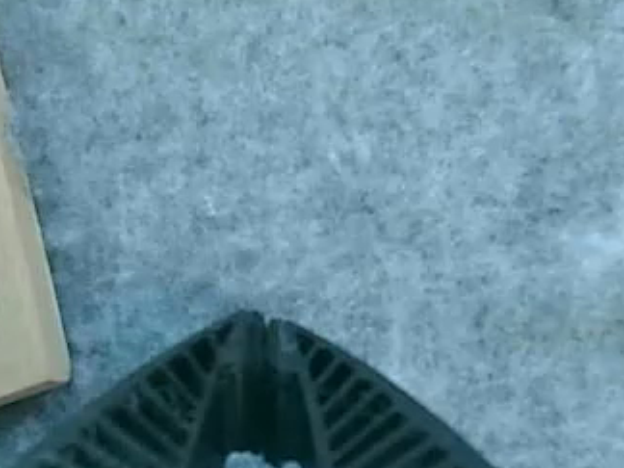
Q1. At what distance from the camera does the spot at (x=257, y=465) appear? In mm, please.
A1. Approximately 143mm.

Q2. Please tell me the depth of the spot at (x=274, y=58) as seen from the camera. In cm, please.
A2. Approximately 15.4cm.

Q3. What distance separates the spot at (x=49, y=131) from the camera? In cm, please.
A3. Approximately 15.8cm.

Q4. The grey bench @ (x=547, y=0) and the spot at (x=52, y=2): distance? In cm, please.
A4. Approximately 9.1cm.

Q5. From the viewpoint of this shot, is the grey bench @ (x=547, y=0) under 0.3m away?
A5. Yes.

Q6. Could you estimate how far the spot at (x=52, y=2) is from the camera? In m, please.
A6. Approximately 0.162m.

